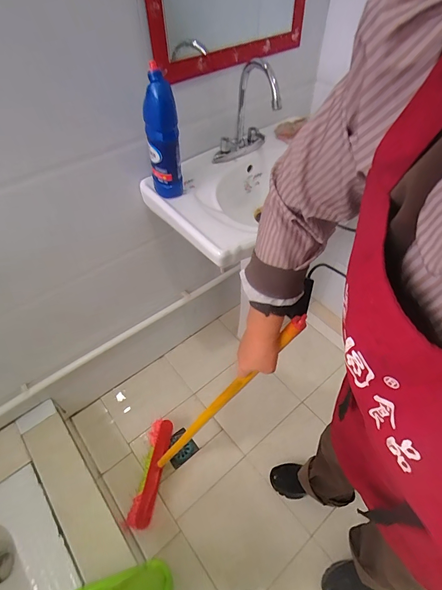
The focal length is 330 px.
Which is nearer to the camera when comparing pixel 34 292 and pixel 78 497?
pixel 34 292

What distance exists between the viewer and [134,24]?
2.427 feet

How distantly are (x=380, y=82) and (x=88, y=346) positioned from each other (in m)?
1.11

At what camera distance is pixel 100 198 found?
867 mm

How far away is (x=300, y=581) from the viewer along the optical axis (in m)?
0.98

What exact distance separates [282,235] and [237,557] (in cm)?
106.7

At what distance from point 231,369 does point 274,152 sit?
0.86m

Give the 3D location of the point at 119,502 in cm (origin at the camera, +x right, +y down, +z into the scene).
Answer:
(-33.4, 68.0, 108.7)

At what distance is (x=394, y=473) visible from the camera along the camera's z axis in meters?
0.26

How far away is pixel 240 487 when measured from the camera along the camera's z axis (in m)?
1.14

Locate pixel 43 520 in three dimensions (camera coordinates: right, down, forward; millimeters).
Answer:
(-512, 649, 955)

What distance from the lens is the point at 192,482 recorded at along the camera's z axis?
1.14 metres

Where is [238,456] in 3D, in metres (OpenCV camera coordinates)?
(0.062, 0.586, 1.205)

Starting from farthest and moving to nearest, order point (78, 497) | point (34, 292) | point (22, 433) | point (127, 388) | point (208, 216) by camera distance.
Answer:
point (127, 388) > point (22, 433) > point (78, 497) > point (34, 292) > point (208, 216)

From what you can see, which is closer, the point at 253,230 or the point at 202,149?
the point at 253,230

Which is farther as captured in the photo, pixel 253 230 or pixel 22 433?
pixel 22 433

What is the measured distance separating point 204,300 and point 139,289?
0.44 m

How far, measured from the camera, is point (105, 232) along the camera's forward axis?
928 millimetres

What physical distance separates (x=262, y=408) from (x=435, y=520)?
1139mm

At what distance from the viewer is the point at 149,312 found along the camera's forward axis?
121.9 cm

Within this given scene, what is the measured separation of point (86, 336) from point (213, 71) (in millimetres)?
862

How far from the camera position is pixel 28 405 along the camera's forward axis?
1.14 m

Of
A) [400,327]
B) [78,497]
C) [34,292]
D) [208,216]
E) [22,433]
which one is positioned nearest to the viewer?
[400,327]
